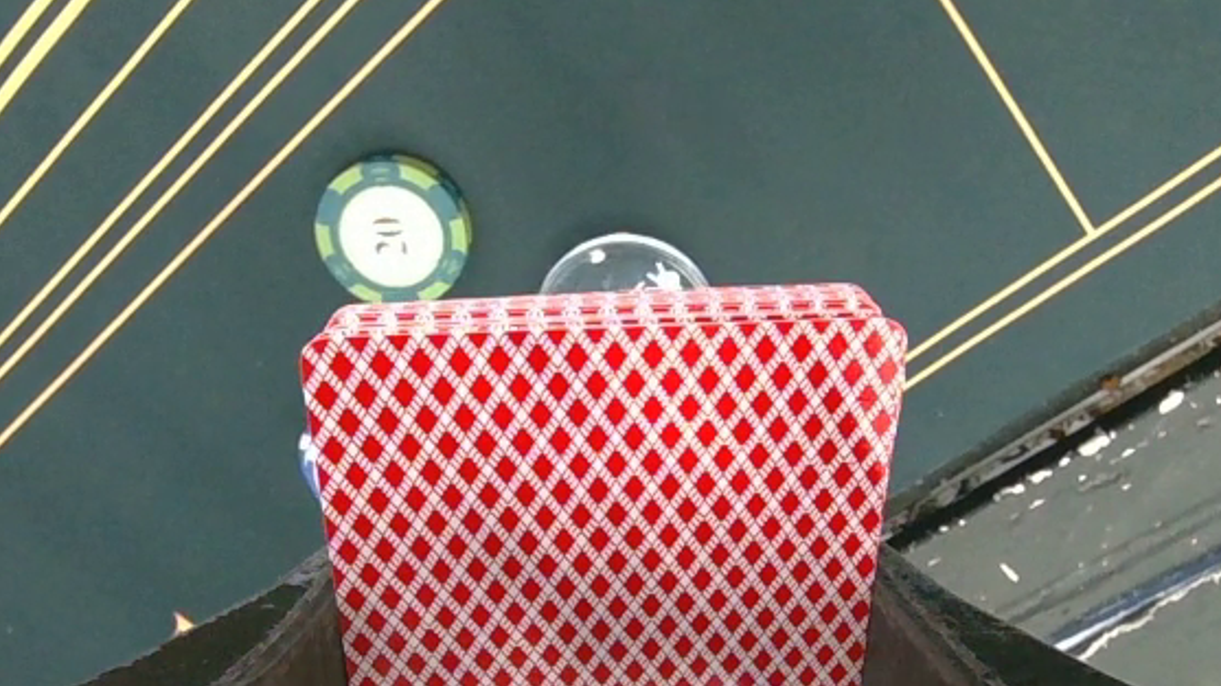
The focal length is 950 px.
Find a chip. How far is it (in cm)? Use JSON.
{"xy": [393, 226], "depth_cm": 24.7}
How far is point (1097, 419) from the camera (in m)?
0.28
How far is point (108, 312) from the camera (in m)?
0.27
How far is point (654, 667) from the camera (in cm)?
11.2
